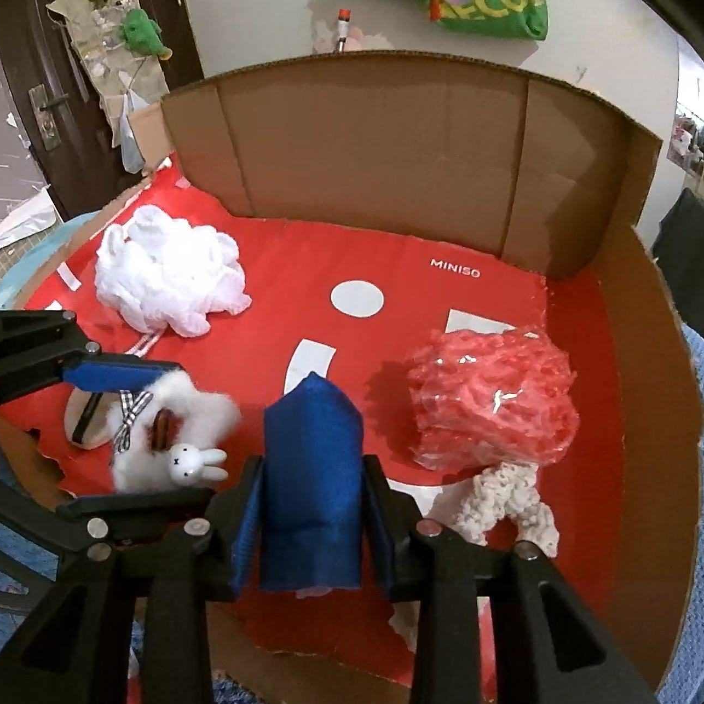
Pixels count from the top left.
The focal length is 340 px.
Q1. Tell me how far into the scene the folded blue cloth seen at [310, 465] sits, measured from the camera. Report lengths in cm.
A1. 10.1 centimeters

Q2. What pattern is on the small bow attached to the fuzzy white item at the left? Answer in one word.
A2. Checkered

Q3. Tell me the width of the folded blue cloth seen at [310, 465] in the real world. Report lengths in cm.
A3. 3.3 centimeters

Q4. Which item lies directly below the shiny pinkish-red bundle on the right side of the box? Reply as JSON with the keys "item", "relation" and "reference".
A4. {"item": "cream crocheted loop", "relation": "below", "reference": "shiny pinkish-red bundle"}

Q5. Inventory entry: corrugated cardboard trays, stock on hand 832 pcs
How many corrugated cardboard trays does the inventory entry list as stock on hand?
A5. The entry lists 832 pcs of corrugated cardboard trays on hand.

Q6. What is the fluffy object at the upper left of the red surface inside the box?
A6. A white, puffy mesh bundle

